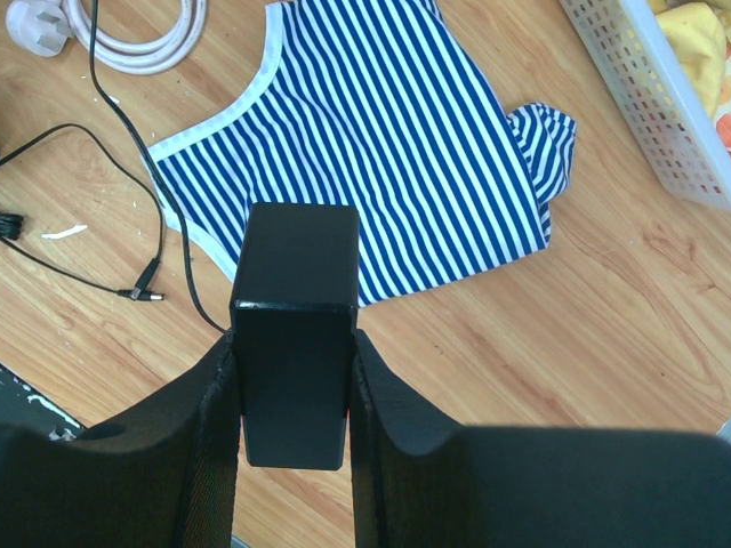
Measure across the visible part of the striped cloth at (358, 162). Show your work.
Actual size ≈ 22.7 cm
Endpoints: (256, 76), (485, 270)
Size in pixels = √((485 - 256)² + (270 - 76)²) = 300 px
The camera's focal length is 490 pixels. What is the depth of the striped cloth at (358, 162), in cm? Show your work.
Distance = focal length · actual size / size in pixels = 490 · 22.7 / 300 = 37.1 cm
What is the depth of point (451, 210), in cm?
35.9
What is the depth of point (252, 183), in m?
0.372
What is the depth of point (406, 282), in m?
0.380
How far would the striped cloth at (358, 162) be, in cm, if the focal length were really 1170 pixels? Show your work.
Distance = focal length · actual size / size in pixels = 1170 · 22.7 / 300 = 88.5 cm
